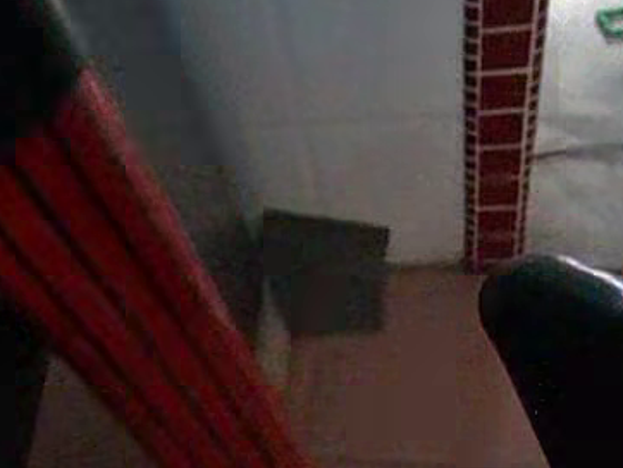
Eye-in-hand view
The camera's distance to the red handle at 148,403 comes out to 79 mm.
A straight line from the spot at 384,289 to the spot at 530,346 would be 862 mm long.
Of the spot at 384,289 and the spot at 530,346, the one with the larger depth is the spot at 384,289.
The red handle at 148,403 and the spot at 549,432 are 50 mm apart.
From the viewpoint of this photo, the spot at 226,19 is 734 mm away.
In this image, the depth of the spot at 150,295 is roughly 69 mm.
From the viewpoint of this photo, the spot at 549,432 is 91 mm away.
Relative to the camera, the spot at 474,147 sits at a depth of 810 mm.
